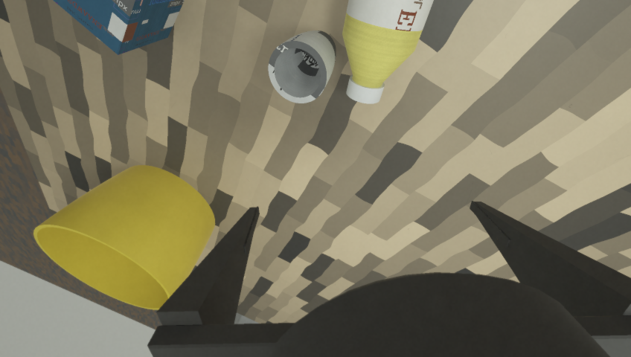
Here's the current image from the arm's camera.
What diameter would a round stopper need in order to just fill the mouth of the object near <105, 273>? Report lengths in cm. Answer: 18.5 centimetres
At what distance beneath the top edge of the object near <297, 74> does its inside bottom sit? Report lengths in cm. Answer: 5.9 centimetres
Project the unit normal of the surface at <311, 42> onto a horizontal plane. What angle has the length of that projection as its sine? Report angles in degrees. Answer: 90 deg
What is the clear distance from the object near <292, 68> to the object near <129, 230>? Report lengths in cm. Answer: 26.1 centimetres
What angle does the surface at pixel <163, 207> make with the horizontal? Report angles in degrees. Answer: 85 deg
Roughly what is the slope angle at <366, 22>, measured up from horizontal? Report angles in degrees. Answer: 22 deg
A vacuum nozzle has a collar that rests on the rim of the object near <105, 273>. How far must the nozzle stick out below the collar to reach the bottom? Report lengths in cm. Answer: 13.1 centimetres
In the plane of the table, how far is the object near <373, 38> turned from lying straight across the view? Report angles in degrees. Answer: 81 deg
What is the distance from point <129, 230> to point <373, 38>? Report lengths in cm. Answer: 34.3 centimetres
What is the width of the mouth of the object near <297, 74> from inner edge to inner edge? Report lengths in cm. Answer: 3.6 centimetres
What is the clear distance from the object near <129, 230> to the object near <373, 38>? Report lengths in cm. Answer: 29.4 centimetres
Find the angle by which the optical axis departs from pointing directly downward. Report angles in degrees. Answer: 42 deg
